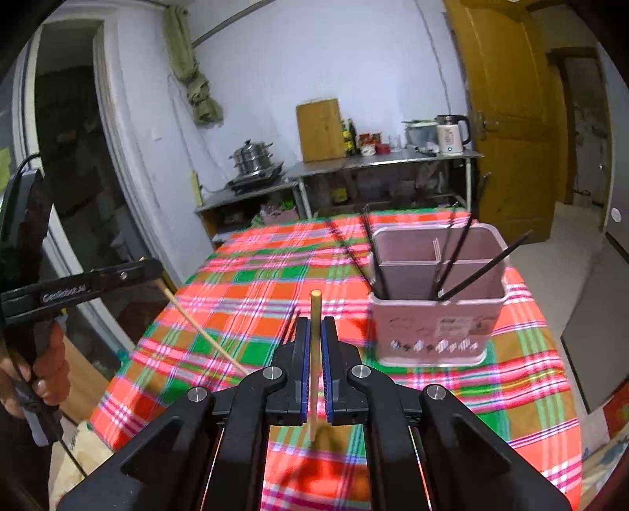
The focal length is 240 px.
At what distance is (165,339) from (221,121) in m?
1.73

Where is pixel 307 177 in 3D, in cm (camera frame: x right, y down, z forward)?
(-2.8, -51.9, 140.0)

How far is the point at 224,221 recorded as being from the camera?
1.64m

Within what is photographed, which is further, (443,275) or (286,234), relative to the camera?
(286,234)

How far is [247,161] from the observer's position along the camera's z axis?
140.2 cm

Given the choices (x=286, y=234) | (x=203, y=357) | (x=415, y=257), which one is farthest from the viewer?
(x=286, y=234)

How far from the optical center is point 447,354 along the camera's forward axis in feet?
0.78

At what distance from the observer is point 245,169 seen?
1434mm

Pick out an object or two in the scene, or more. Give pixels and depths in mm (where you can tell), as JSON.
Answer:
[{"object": "steel shelf", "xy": [377, 161], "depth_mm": 1216}, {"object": "holder", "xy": [436, 314], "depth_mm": 206}, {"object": "bamboo chopstick", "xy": [314, 353]}]

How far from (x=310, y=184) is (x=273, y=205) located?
269 millimetres

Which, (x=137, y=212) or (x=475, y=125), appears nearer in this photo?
(x=475, y=125)

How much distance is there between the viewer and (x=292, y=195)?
4.594 ft

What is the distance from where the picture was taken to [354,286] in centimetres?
41.5

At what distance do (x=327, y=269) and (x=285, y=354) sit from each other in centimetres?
38.3

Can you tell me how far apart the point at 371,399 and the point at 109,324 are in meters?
1.30

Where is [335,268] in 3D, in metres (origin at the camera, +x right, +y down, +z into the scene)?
(0.045, 0.008, 0.467)

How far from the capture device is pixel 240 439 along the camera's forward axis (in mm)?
49

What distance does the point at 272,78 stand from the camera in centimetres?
132.8
